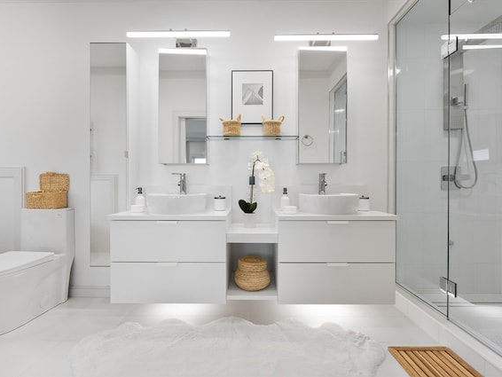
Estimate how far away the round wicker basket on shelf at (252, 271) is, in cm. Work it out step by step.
Opposite edges: (252, 254), (252, 291)
Physical size ≈ 26.1 cm
Apparent size = 291 - 254 = 37 px
Focal length ≈ 270 px
Distance from the camera = focal length * physical size / apparent size = 270 * 26.1 / 37 = 190.5 cm
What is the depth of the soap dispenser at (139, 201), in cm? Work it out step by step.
Opposite edges: (141, 186), (137, 212)
Physical size ≈ 19.8 cm
Apparent size = sqrt((141 - 137)^2 + (212 - 186)^2) = 26 px
Distance from the camera = focal length * physical size / apparent size = 270 * 19.8 / 26 = 205.6 cm
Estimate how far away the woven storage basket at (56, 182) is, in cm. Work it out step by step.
Opposite edges: (39, 181), (69, 181)
Physical size ≈ 26.2 cm
Apparent size = 69 - 39 = 30 px
Distance from the camera = focal length * physical size / apparent size = 270 * 26.2 / 30 = 235.8 cm
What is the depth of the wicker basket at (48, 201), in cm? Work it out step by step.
Opposite edges: (25, 200), (68, 200)
Physical size ≈ 35.1 cm
Apparent size = 68 - 25 = 43 px
Distance from the camera = focal length * physical size / apparent size = 270 * 35.1 / 43 = 220.4 cm
